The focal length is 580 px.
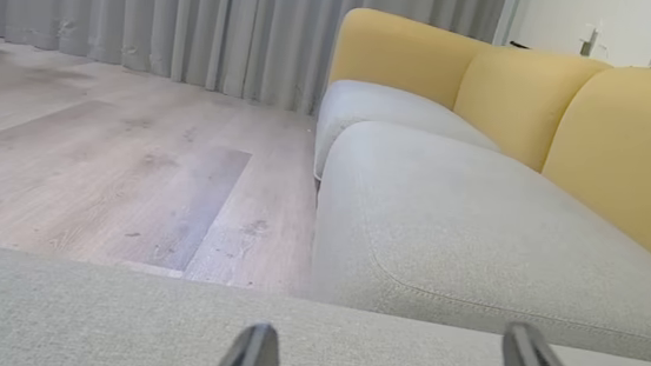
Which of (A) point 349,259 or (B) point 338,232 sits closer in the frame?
(A) point 349,259

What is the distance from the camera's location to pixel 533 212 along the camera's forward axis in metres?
0.896

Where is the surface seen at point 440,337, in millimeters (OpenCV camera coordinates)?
(85, 114, 412)

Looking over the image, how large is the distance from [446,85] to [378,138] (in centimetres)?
156.9

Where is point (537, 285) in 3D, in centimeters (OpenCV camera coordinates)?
(24.7, 11.7, 64.3)

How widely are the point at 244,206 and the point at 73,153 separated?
21.84 inches

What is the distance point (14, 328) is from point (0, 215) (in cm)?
115.1

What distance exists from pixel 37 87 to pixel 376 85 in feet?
4.683

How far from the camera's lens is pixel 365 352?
353 millimetres

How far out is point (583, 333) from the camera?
0.602m

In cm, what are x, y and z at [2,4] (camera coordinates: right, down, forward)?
(-179.8, -98.0, 361.1)

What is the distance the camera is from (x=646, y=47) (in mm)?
1838

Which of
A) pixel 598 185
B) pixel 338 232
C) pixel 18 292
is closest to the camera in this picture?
pixel 18 292

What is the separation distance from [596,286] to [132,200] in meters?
1.255

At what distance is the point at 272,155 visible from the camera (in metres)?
2.480

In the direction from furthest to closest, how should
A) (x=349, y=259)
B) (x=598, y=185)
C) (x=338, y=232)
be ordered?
(x=598, y=185), (x=338, y=232), (x=349, y=259)

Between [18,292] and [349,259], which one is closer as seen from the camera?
[18,292]

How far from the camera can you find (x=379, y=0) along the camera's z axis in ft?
11.831

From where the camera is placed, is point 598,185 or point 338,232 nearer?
point 338,232

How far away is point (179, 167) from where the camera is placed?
1.999m

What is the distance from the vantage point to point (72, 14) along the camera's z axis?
3.640 meters

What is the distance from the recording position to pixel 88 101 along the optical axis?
8.517 feet

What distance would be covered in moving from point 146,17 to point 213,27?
37.9 centimetres
